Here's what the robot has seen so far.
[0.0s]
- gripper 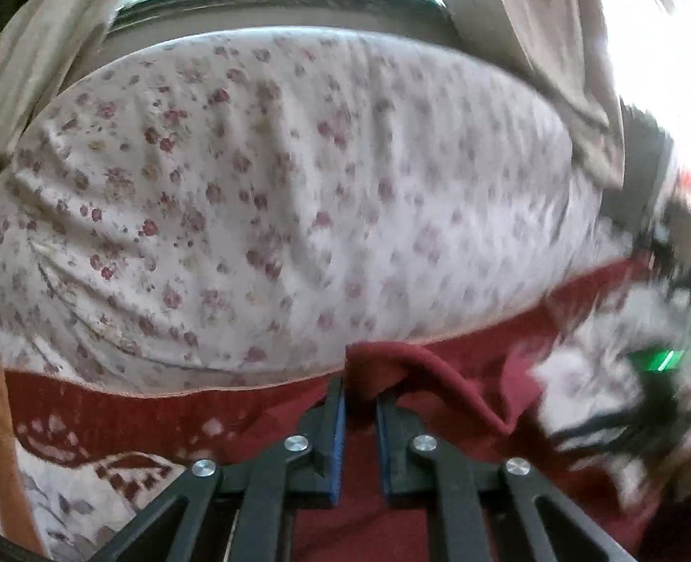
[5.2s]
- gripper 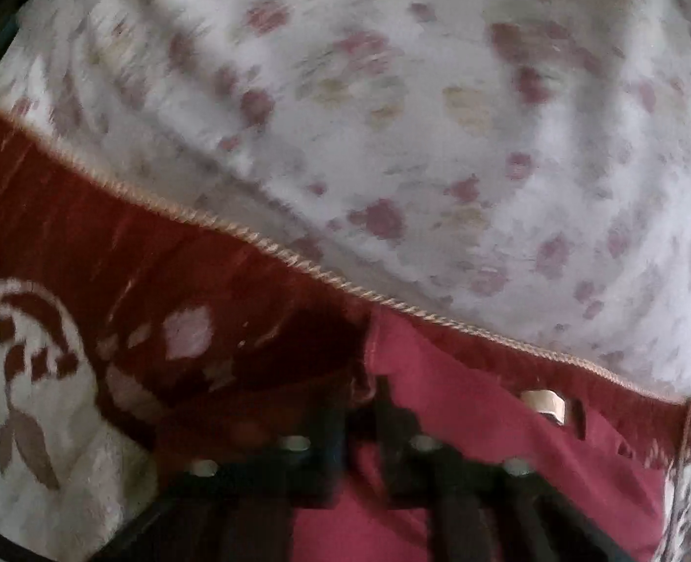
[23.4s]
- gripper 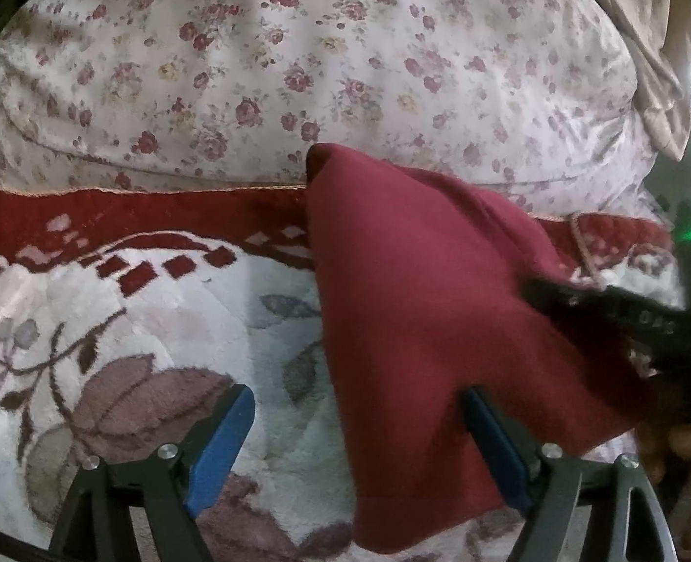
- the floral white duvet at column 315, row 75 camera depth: 258 millimeters
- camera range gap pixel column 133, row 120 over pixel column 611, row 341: 113 millimeters
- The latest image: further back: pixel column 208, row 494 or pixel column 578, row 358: pixel column 578, row 358
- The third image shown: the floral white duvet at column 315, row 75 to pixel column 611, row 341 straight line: 332 millimeters
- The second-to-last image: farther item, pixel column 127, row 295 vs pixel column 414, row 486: pixel column 127, row 295
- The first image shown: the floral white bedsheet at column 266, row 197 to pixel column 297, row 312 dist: 166 millimeters
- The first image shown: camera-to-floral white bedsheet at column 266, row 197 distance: 400 millimeters
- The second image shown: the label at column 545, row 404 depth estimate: 163 millimeters
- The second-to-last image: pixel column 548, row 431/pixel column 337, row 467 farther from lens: pixel column 548, row 431
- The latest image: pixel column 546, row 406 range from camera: 102 millimeters
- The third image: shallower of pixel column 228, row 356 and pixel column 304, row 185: pixel column 228, row 356
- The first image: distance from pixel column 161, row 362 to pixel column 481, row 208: 622 millimeters
